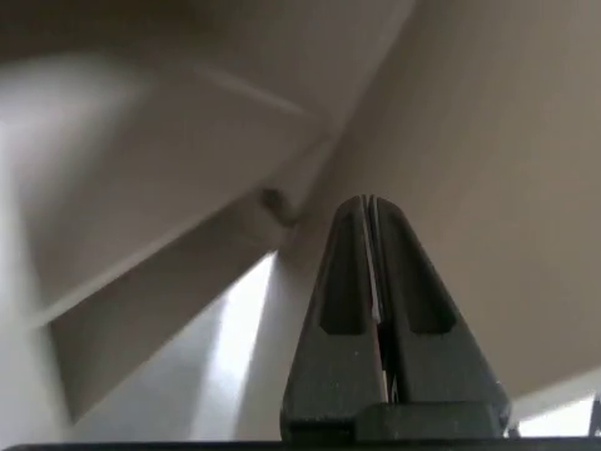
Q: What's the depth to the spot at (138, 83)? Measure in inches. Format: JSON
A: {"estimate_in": 16.5}
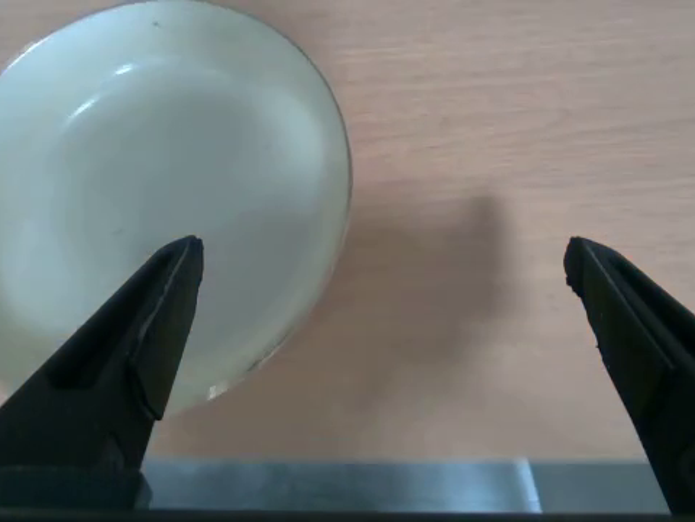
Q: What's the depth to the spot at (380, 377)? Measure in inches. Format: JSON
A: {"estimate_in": 6.4}
